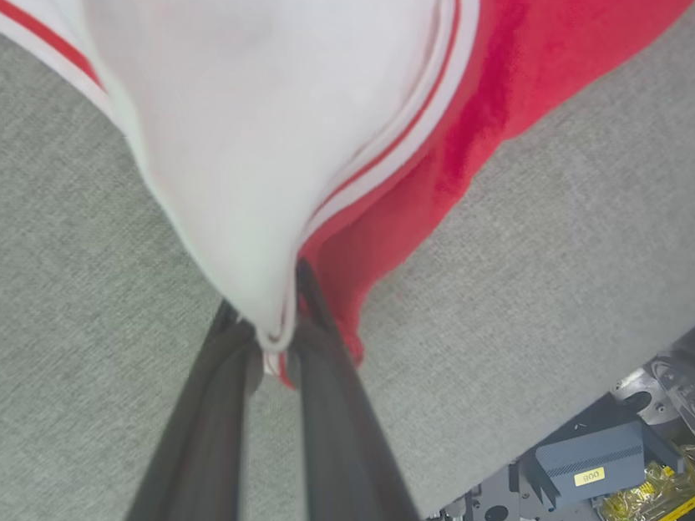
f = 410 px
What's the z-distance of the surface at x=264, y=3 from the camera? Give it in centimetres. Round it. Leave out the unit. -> 10
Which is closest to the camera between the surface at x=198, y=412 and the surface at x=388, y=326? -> surface at x=198, y=412
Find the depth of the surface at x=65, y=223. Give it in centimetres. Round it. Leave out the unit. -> 11
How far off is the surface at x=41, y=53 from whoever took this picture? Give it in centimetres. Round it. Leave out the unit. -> 10
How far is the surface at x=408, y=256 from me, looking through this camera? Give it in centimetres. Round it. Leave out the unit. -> 14
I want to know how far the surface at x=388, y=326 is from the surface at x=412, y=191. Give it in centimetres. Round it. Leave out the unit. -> 5
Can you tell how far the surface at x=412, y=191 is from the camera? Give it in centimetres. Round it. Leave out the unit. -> 13
